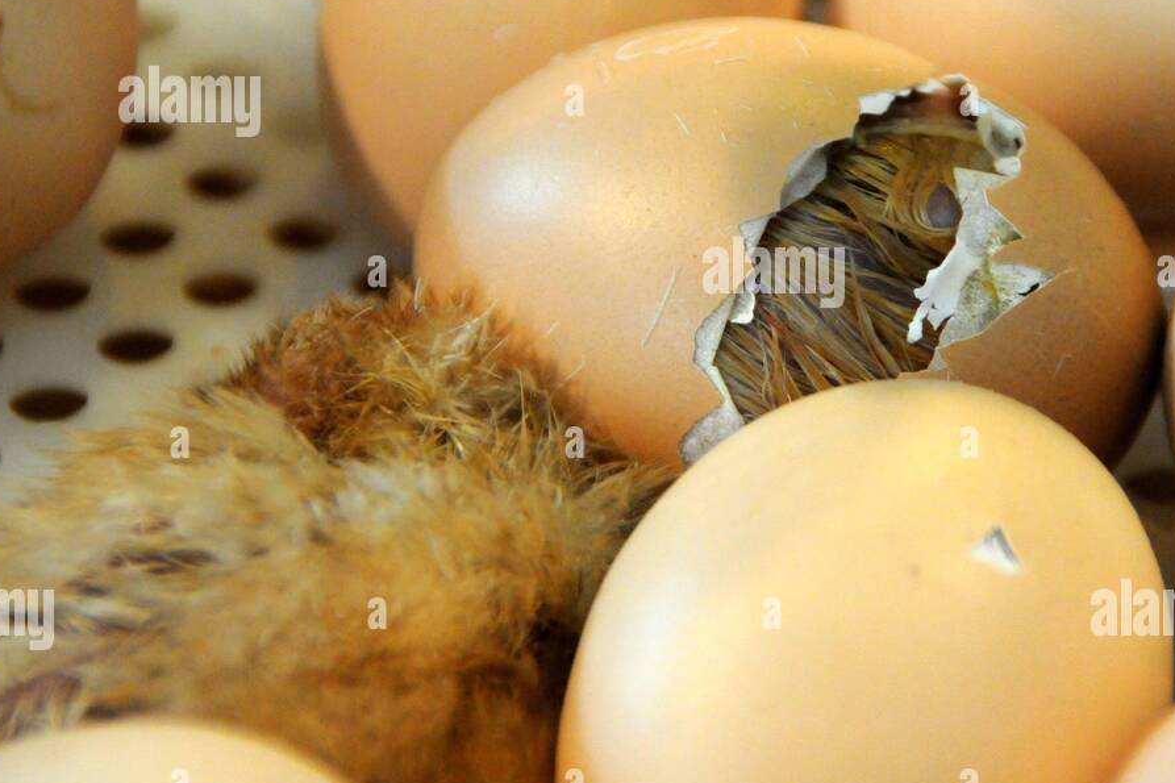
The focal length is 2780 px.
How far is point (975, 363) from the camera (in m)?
0.21
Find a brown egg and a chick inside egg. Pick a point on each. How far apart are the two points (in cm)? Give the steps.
Brown egg: at (837, 265), depth ≈ 21.1 cm
Chick inside egg: at (876, 255), depth ≈ 21.3 cm
Gap in the image plane ≈ 0.3 cm
Depth gap = 21.3 - 21.1 = 0.2 cm
Total distance = √(gap in the image plane² + depth gap²) = √(0.3² + 0.2²) = 0.4 cm
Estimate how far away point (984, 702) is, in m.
0.18
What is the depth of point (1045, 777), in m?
0.18
